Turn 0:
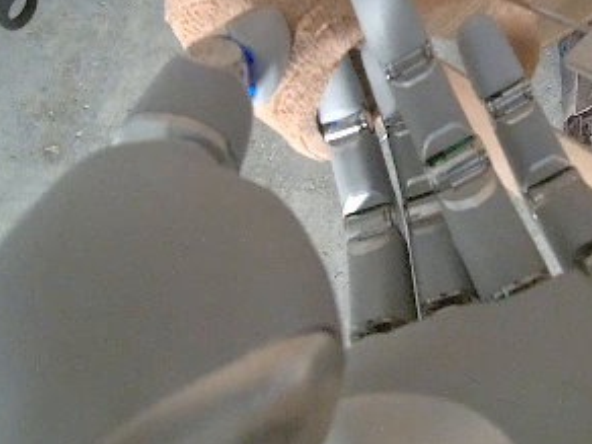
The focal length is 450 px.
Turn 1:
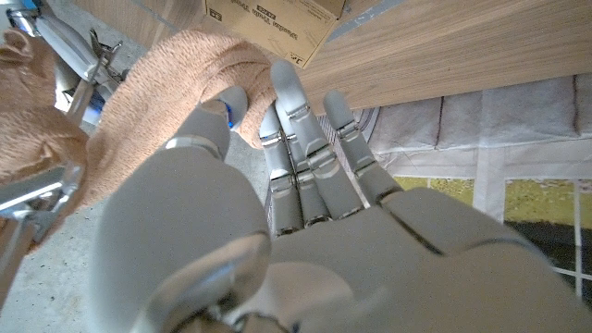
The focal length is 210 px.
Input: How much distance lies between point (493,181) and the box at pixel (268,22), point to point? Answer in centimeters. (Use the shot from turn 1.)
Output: roughly 47.6 centimeters
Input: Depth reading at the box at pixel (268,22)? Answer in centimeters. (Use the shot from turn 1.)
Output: roughly 34.3 centimeters
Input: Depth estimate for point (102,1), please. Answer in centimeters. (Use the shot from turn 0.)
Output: roughly 77.7 centimeters
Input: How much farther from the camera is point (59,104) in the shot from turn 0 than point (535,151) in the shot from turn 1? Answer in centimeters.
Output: 42.2 centimeters
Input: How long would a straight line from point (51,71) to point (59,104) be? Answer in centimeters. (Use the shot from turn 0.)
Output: roughly 4.7 centimeters
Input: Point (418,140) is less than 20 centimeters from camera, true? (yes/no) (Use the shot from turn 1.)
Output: no
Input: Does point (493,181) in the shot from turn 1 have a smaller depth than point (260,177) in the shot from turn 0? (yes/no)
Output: yes
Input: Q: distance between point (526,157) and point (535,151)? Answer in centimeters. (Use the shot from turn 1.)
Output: roughly 1.2 centimeters
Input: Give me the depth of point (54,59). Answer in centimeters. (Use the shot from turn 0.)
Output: roughly 76.7 centimeters
